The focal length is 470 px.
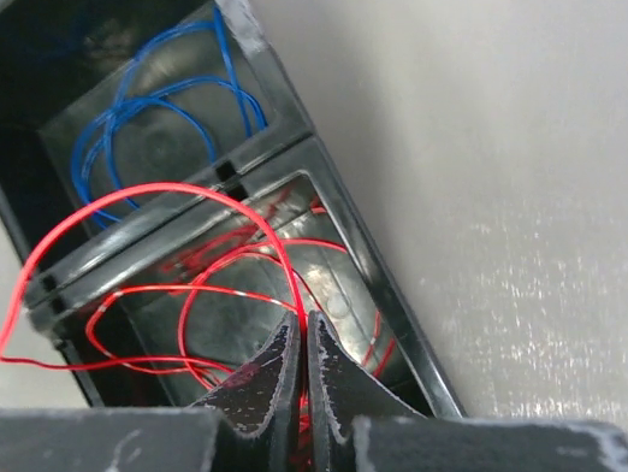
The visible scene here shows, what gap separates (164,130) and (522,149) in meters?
0.184

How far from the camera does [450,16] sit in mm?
225

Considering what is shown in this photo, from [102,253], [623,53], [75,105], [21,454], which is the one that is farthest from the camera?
[75,105]

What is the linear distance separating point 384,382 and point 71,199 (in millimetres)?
204

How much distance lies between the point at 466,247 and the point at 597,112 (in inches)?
3.23

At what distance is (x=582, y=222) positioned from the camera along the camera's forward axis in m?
0.212

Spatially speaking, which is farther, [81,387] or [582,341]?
[81,387]

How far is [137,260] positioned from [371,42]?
151mm

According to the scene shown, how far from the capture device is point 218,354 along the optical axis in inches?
10.06

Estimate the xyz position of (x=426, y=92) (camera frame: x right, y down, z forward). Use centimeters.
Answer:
(5.4, -6.9, 22.8)

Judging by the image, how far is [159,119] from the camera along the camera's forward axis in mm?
261

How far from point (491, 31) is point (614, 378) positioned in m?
0.169

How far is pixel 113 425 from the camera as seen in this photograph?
0.109ft

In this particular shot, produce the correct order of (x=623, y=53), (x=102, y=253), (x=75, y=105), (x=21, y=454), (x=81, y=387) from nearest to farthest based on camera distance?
(x=21, y=454)
(x=102, y=253)
(x=623, y=53)
(x=81, y=387)
(x=75, y=105)

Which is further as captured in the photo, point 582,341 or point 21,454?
point 582,341

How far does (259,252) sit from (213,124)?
0.072 meters

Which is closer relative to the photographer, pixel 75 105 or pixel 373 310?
pixel 373 310

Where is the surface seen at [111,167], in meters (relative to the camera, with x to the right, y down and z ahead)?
(-0.114, -0.038, 0.267)

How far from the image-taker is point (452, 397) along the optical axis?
15.2 centimetres

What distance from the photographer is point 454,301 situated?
0.744 ft

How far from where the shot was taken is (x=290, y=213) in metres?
0.224

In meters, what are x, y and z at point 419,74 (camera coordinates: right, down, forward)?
(0.050, -0.077, 0.229)

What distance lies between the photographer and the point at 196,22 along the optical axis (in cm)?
25.1
